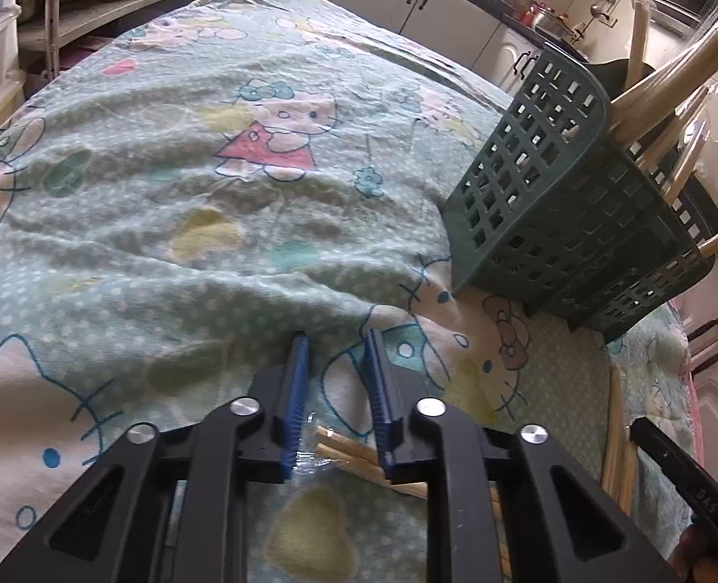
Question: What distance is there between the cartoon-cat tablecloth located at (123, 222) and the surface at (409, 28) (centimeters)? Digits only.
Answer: 169.5

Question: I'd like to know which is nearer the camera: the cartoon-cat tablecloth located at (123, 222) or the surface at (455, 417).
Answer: surface at (455, 417)

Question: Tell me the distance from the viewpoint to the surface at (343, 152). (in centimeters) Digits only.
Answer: 18.9

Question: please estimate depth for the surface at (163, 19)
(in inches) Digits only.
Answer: 8.0

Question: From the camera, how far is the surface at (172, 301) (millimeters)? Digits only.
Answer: 105

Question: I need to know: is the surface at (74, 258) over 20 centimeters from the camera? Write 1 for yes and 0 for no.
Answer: 0

